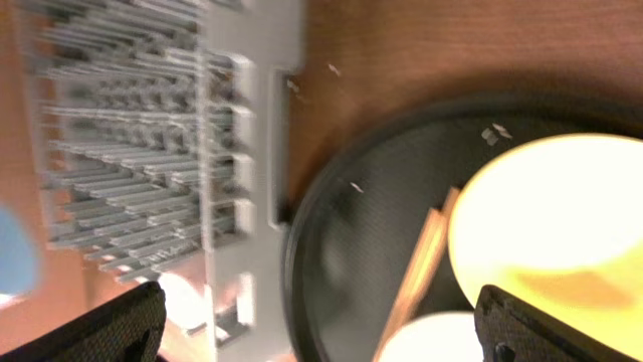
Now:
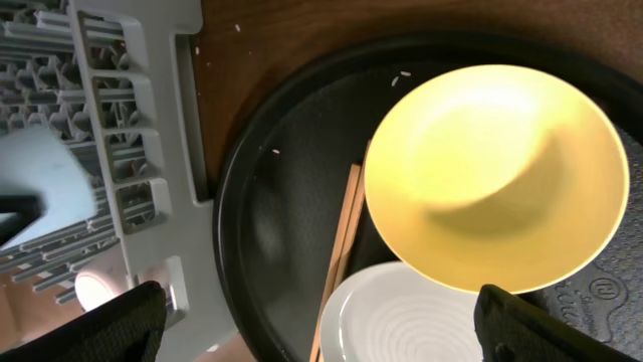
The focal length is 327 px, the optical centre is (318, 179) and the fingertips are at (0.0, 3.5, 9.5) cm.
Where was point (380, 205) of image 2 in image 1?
[463, 254]
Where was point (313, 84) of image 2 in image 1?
[402, 128]
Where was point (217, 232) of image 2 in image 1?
[286, 256]
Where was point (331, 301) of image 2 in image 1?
[392, 341]
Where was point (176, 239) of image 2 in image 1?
[251, 257]
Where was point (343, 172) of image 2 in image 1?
[420, 214]
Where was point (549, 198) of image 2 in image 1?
out of view
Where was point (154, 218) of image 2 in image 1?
[234, 235]
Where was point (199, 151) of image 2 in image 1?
[280, 176]
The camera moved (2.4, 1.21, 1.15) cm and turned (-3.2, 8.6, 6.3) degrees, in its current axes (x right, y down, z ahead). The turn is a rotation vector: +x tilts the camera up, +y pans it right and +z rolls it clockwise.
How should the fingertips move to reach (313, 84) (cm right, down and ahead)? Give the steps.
Match in image 1: (402, 128)
Lens distortion: small
With the camera's turn undone = (402, 128) rotated by (3.2, -8.6, -6.3) degrees = (345, 105)
Disparity in x = 345 - 313 = 32 px
Pixels from centre = 345 - 318 = 27 px
Depth = (focal length · move right - pixels from centre · move ahead) / disparity = (327 · 2.4 - 27 · 1.15) / 32 = (784.8 - 31.05) / 32 = 753.75 / 32 = 23.6 cm
Right of the camera = (x - centre x) · depth / focal length = (313 - 318) · 23.6 / 327 = -0.4 cm
Down from the camera = (y - centre y) · depth / focal length = (84 - 179) · 23.6 / 327 = -6.9 cm
Offset = (right, down, depth) - fingertips = (-0.4, -6.9, 23.6) - (0.0, 3.5, 9.5) = (-0.4, -10.4, 14.1) cm
Between the fingers? no
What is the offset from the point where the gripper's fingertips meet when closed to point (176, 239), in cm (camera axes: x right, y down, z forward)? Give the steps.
Match in image 1: (251, 257)
Lens distortion: small
With the camera's turn undone = (251, 257) rotated by (3.2, -8.6, -6.3) degrees = (208, 251)
Disparity in x = 208 - 176 = 32 px
Pixels from centre = 208 - 318 = -110 px
Depth = (focal length · move right - pixels from centre · move ahead) / disparity = (327 · 2.4 - (-110) · 1.15) / 32 = (784.8 - (-126.5)) / 32 = 911.3 / 32 = 28.5 cm
Right of the camera = (x - centre x) · depth / focal length = (176 - 318) · 28.5 / 327 = -12.4 cm
Down from the camera = (y - centre y) · depth / focal length = (239 - 179) · 28.5 / 327 = 5.2 cm
Offset = (right, down, depth) - fingertips = (-12.4, 5.2, 28.5) - (0.0, 3.5, 9.5) = (-12.4, 1.7, 19.0) cm
Between the fingers? no
